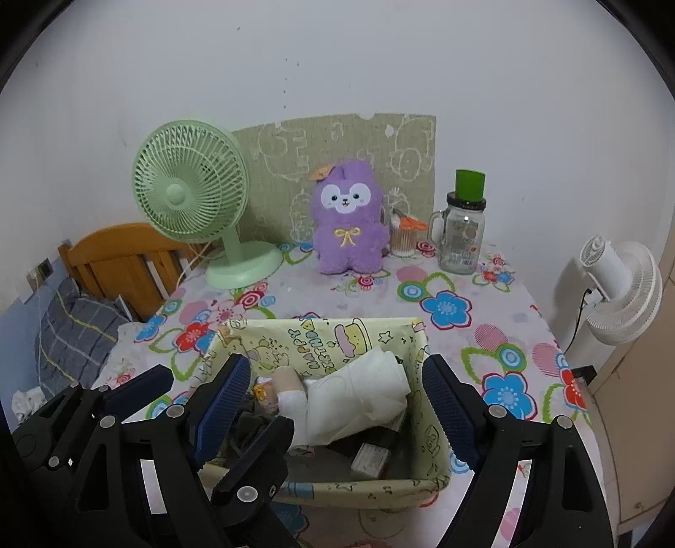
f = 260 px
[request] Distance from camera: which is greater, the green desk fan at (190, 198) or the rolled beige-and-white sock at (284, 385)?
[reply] I think the green desk fan.
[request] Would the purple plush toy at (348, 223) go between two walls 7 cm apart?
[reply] Nope
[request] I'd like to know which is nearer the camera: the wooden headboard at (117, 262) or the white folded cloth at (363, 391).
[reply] The white folded cloth is closer.
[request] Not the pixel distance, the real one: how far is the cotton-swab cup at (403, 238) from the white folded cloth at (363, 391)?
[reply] It comes to 36.5 cm.
